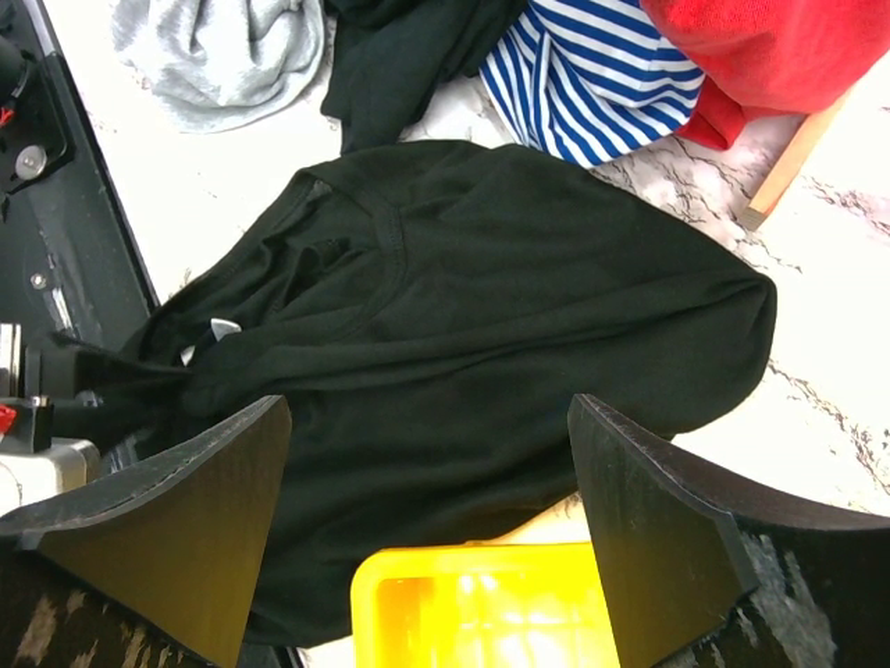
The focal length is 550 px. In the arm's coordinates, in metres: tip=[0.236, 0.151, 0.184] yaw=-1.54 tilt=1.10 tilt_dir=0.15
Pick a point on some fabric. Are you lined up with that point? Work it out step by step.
Fabric: pixel (224, 63)
Where the gripper would land if lowered vertically: (499, 429)
Gap right in the picture ≈ -0.180 m
Gap up in the picture ≈ 0.250 m
Picture right, in the arm's axes = (cos(yaw), sin(yaw)) = (cos(-1.54), sin(-1.54)) = (0.031, -1.000)
Picture up, in the arm's axes = (-sin(yaw), cos(yaw)) = (1.000, 0.031)
Move = gap right · picture right + gap up · picture up = -0.180 · (0.031, -1.000) + 0.250 · (1.000, 0.031) = (0.244, 0.188) m
New position = tip + move = (0.236, 0.151) + (0.244, 0.188) = (0.480, 0.339) m
Length of the move = √(0.244² + 0.188²) = 0.308 m
Lined up (within 0.02 m)? 0.308 ≥ 0.02, so no
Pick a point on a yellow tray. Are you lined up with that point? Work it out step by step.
Yellow tray: pixel (467, 606)
Where the gripper would land if lowered vertically: (499, 429)
Gap right in the picture ≈ -0.026 m
Gap up in the picture ≈ -0.093 m
Picture right, in the arm's axes = (cos(yaw), sin(yaw)) = (cos(-1.54), sin(-1.54)) = (0.031, -1.000)
Picture up, in the arm's axes = (-sin(yaw), cos(yaw)) = (1.000, 0.031)
Move = gap right · picture right + gap up · picture up = -0.026 · (0.031, -1.000) + (-0.093) · (1.000, 0.031) = (-0.094, 0.023) m
New position = tip + move = (0.236, 0.151) + (-0.094, 0.023) = (0.142, 0.174) m
Length of the move = √((-0.094)² + 0.023²) = 0.097 m
Lined up (within 0.02 m)? 0.097 ≥ 0.02, so no
